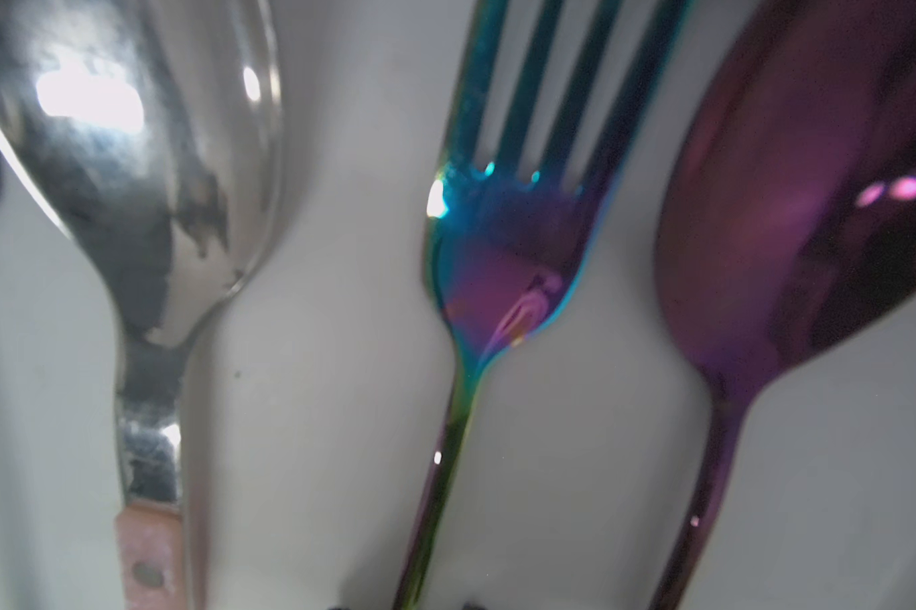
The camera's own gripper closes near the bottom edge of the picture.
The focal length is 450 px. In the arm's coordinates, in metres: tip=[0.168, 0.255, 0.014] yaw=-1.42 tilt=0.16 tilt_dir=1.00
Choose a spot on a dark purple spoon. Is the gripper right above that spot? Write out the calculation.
Dark purple spoon: at (821, 211)
Where the gripper would land: (417, 601)
Error right in the image ≈ 0.052 m
Error up in the image ≈ 0.076 m
Image right, in the arm's axes = (cos(yaw), sin(yaw)) = (cos(-1.42), sin(-1.42)) = (0.150, -0.989)
Image up, in the arm's axes = (-sin(yaw), cos(yaw)) = (0.989, 0.150)
Move = error right × image right + error up × image up = 0.052 × (0.150, -0.989) + 0.076 × (0.989, 0.150) = (0.083, -0.040) m
Goal = tip + move = (0.168, 0.255) + (0.083, -0.040) = (0.251, 0.215) m
Length of the move = √(0.083² + (-0.040)²) = 0.092 m
Lined up (within 0.02 m)? 0.092 ≥ 0.02, so no
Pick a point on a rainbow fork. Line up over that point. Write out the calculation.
Rainbow fork: at (502, 261)
Where the gripper would land: (417, 601)
Error right in the image ≈ 0.012 m
Error up in the image ≈ 0.069 m
Image right, in the arm's axes = (cos(yaw), sin(yaw)) = (cos(-1.42), sin(-1.42)) = (0.150, -0.989)
Image up, in the arm's axes = (-sin(yaw), cos(yaw)) = (0.989, 0.150)
Move = error right × image right + error up × image up = 0.012 × (0.150, -0.989) + 0.069 × (0.989, 0.150) = (0.070, -0.002) m
Goal = tip + move = (0.168, 0.255) + (0.070, -0.002) = (0.238, 0.253) m
Length of the move = √(0.070² + (-0.002)²) = 0.070 m
Lined up before the move (within 0.02 m)? 0.070 ≥ 0.02, so no
